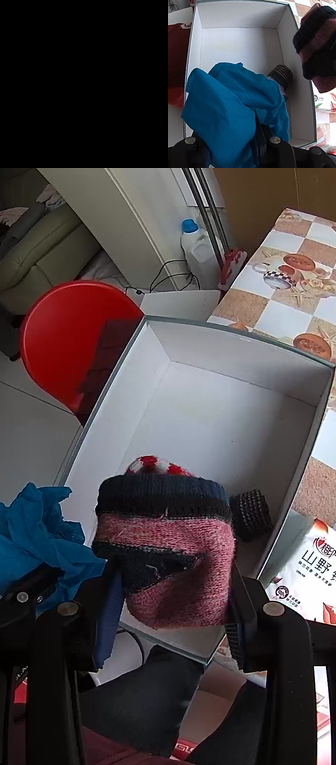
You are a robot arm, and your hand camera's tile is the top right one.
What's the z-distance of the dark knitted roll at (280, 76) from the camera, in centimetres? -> Relative to the camera, the dark knitted roll at (280, 76) sits at a depth of 26.7 centimetres.
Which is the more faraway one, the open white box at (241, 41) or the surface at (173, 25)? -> Of the pair the open white box at (241, 41) and the surface at (173, 25), the one farther out is the surface at (173, 25).
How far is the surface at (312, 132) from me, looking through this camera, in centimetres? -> From where the picture was taken, the surface at (312, 132) is about 20.9 centimetres away.
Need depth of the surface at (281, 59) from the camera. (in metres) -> The surface at (281, 59) lies at roughly 0.336 metres from the camera.
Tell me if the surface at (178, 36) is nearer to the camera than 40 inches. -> yep
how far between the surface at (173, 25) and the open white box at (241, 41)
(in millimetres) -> The distance of the surface at (173, 25) from the open white box at (241, 41) is about 455 millimetres.
